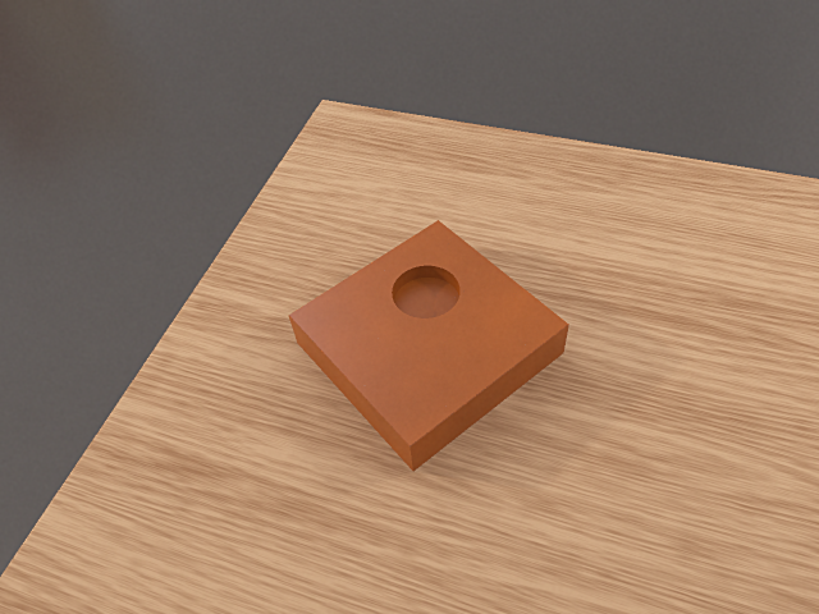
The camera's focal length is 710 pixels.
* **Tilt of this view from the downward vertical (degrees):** 38
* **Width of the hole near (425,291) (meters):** 0.047
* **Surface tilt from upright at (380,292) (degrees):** 90
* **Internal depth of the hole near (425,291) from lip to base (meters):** 0.013
